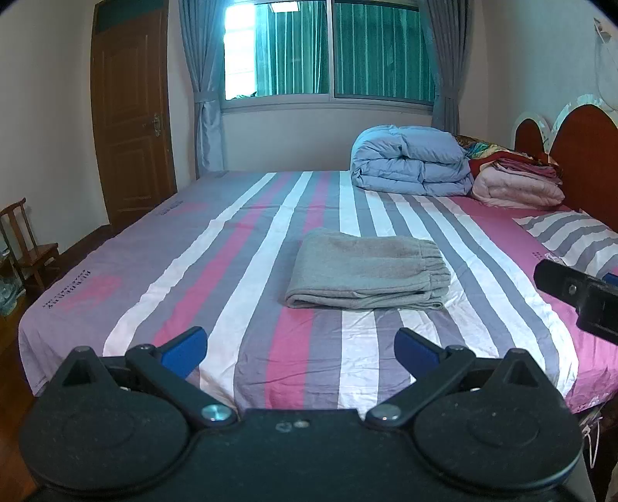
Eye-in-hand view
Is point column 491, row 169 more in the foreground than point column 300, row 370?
No.

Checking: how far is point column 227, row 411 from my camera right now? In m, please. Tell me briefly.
Roughly 0.062 meters.

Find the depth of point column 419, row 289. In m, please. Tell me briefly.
Somewhere near 0.474 meters.

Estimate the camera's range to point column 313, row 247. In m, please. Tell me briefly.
0.596 meters, roughly.

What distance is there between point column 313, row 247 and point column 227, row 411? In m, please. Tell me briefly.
Just about 0.541 meters.

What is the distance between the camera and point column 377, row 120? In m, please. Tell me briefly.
Roughly 1.742 meters from the viewpoint.

